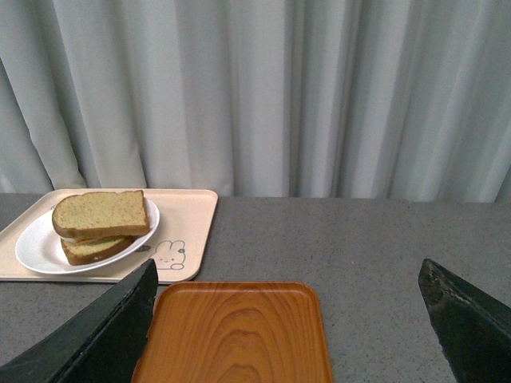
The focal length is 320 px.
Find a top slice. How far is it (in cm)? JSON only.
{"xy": [97, 215], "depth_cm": 49.9}
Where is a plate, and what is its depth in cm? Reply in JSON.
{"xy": [40, 253], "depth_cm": 52.9}
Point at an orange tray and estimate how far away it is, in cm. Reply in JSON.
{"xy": [229, 331], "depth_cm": 40.0}
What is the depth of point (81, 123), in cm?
62.6
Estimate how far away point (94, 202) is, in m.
0.52
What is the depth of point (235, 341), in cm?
38.8
